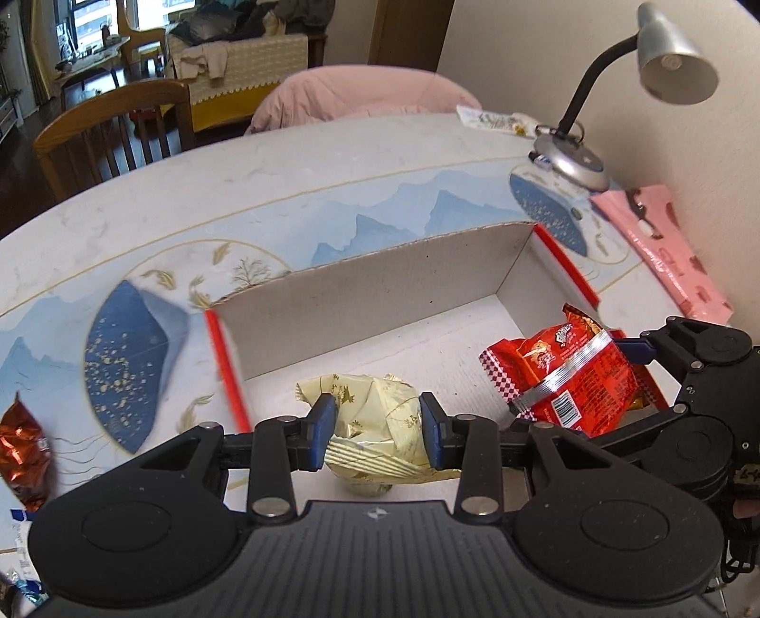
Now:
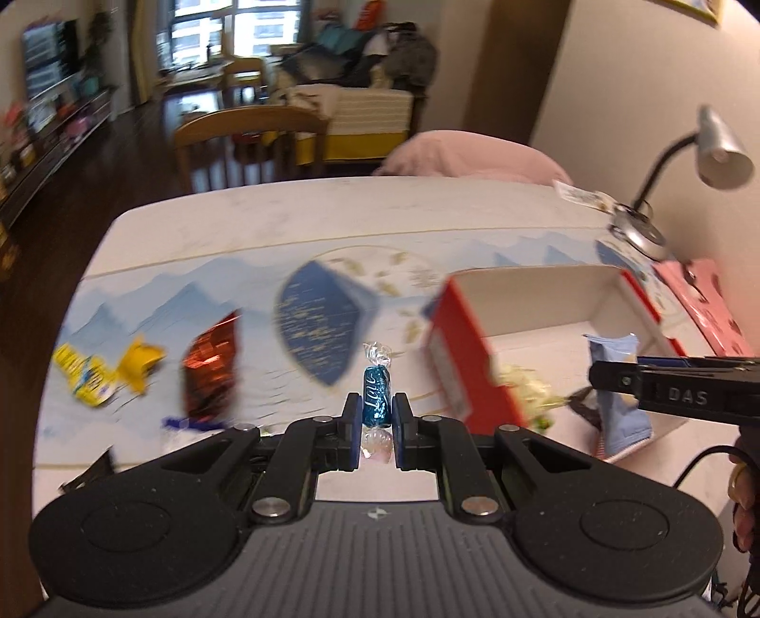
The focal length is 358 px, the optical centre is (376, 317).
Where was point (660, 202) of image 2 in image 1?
[594, 121]
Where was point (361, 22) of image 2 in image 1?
out of view
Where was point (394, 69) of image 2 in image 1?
[287, 13]
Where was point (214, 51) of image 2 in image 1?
[113, 31]
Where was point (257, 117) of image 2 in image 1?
[116, 101]
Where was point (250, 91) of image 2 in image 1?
[151, 63]
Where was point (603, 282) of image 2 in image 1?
[509, 246]
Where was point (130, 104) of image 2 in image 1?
[35, 104]
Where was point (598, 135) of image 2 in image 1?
[513, 50]
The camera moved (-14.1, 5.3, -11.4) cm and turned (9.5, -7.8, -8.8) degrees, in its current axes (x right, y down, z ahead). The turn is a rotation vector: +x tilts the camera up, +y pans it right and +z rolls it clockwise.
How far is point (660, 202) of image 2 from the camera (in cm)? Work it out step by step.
Same point in image 1: (594, 121)
Lens distortion: too large to triangulate
Depth by eye ≈ 72.4 cm
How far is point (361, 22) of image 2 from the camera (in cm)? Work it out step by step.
Same point in image 1: out of view, so can't triangulate
Depth by eye ≈ 226.6 cm
